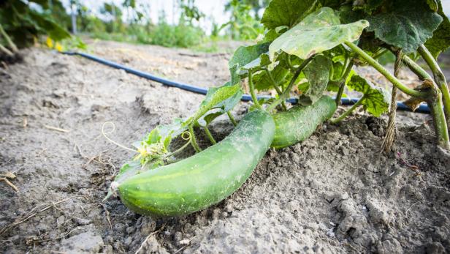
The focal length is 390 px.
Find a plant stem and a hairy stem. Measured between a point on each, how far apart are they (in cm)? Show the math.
Plant stem: pixel (437, 79), depth ≈ 59.2 cm
Hairy stem: pixel (392, 109), depth ≈ 57.6 cm
Difference across the image ≈ 8.8 cm
Depth difference = 59.2 - 57.6 = 1.6 cm
Distance = √(difference across the image² + depth difference²) = √(8.8² + 1.6²) = 8.9 cm
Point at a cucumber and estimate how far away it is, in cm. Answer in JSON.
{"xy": [201, 173], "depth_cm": 45.8}
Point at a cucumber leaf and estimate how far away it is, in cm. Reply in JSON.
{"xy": [316, 34], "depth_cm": 47.9}
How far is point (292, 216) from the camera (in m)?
0.511
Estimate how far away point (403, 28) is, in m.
0.532
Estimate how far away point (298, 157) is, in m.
0.606
